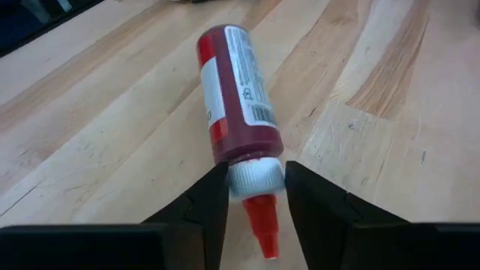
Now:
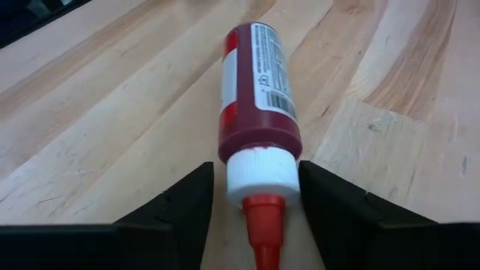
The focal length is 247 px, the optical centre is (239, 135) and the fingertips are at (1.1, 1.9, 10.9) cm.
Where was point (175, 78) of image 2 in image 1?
[181, 80]
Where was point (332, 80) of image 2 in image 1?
[318, 85]
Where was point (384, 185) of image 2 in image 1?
[357, 176]
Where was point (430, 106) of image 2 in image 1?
[400, 109]
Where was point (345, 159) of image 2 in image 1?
[327, 153]
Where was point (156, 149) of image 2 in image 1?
[166, 145]
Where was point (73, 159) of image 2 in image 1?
[93, 153]
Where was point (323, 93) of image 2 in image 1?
[311, 96]
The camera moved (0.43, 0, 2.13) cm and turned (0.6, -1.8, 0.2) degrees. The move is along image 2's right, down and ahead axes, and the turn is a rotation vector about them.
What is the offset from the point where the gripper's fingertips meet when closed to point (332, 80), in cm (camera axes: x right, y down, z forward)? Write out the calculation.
Same point in image 1: (318, 85)
Lens distortion: small
Corrected for the turn = (318, 85) rotated by (-0.6, 1.8, -0.2) degrees = (326, 87)
Parallax in y = 87 - 80 = 7 px, too small to triangulate
Depth: about 14.9 cm
Right of the camera = (x - centre x) * depth / focal length = (332 - 239) * 14.9 / 247 = 5.6 cm
Down from the camera = (y - centre y) * depth / focal length = (80 - 135) * 14.9 / 247 = -3.3 cm
From the fingertips = (right, down, depth) - fingertips = (5.6, -3.3, 14.9) - (1.1, 1.9, 10.9) = (4.5, -5.2, 4.0) cm
If I closed now, would that point be between the fingertips? no
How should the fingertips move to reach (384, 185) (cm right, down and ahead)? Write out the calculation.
Same point in image 1: (357, 176)
Lens distortion: small
Corrected for the turn = (357, 176) rotated by (-0.6, 1.8, -0.2) degrees = (367, 179)
Parallax in x = 367 - 384 = -17 px
Pixels from centre = 367 - 239 = 128 px
Depth = (focal length * move right - pixels from centre * move ahead) / parallax = (247 * 0.43 - 128 * 2.13) / (-17) = (106.21 - 272.64) / (-17) = -166.43 / (-17) = 9.8 cm
Right of the camera = (x - centre x) * depth / focal length = (384 - 239) * 9.8 / 247 = 5.8 cm
Down from the camera = (y - centre y) * depth / focal length = (185 - 135) * 9.8 / 247 = 2.0 cm
From the fingertips = (right, down, depth) - fingertips = (5.8, 2.0, 9.8) - (1.1, 1.9, 10.9) = (4.7, 0.1, -1.1) cm
If I closed now, would that point be between the fingertips? maybe
